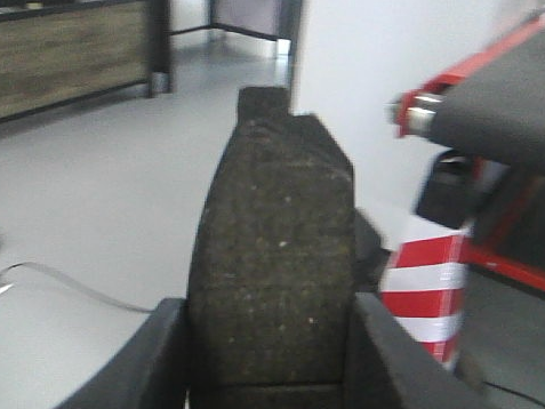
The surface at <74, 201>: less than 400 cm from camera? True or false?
true

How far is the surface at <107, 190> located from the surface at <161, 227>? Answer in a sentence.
The straight-line distance between the surface at <107, 190> and the surface at <161, 227> is 35 cm.

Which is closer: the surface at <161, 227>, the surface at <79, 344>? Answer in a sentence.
Of the surface at <161, 227> and the surface at <79, 344>, nearest the camera position is the surface at <79, 344>.

